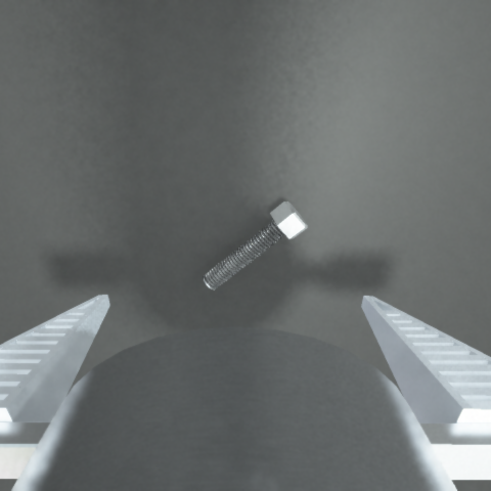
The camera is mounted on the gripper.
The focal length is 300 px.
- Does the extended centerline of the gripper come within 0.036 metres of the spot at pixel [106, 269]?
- nope
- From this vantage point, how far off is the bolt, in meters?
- roughly 0.147 metres
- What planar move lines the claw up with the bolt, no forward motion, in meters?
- right by 0.011 metres and up by 0.014 metres
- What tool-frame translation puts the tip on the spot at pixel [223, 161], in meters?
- left by 0.006 metres, up by 0.052 metres and forward by 0.038 metres
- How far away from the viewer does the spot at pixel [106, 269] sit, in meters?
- roughly 0.168 metres
